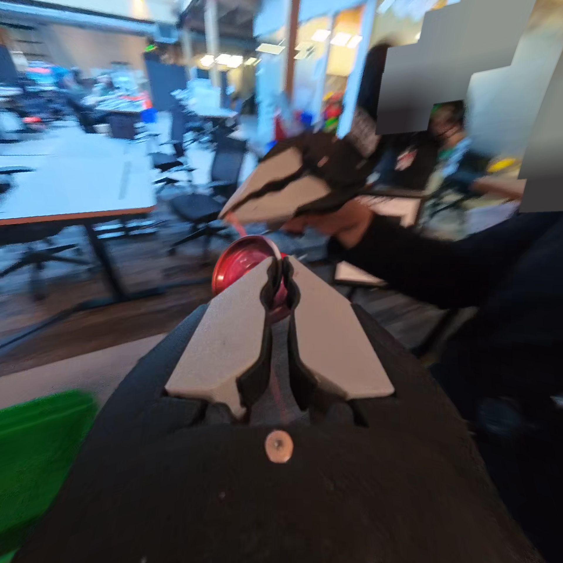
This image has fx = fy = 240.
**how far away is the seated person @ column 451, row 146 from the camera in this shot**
1671 mm.

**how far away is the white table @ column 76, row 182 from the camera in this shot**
1596 mm.

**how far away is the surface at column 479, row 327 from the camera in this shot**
294 mm.

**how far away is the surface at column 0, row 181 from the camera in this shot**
1435 mm.

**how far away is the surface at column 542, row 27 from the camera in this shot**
2383 mm.

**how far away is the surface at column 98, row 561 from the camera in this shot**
37 mm.

